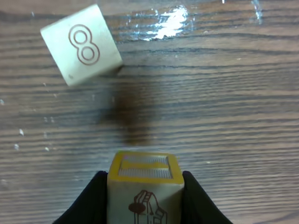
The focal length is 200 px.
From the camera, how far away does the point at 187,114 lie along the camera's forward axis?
137 mm

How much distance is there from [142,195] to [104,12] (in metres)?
0.106

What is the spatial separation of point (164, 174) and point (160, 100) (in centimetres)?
6.2

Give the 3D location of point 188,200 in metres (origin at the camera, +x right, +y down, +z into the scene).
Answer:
(0.014, 0.031, 0.072)

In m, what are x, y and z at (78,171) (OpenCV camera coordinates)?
(-0.049, 0.041, 0.137)

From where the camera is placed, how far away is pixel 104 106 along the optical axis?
0.131m

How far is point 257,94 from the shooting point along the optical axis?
0.139 m

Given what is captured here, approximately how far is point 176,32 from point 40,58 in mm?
87

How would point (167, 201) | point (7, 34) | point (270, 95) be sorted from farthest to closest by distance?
1. point (270, 95)
2. point (7, 34)
3. point (167, 201)

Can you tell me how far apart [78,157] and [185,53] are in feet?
0.326

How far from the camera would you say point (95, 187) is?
0.074 m

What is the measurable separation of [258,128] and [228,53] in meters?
0.056

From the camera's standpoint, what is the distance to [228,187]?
15.0 centimetres

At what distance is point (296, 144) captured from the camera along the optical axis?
14.8cm

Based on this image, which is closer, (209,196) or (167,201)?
(167,201)

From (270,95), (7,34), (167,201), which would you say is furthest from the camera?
(270,95)

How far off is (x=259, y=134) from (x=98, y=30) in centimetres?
12.6

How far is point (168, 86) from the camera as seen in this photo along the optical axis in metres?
0.133

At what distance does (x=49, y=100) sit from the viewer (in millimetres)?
127

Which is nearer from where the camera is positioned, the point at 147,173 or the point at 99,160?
the point at 147,173

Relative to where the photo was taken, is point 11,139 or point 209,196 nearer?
point 11,139

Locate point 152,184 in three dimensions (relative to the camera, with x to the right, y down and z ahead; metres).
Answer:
(0.001, 0.028, 0.076)

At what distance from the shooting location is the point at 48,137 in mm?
132
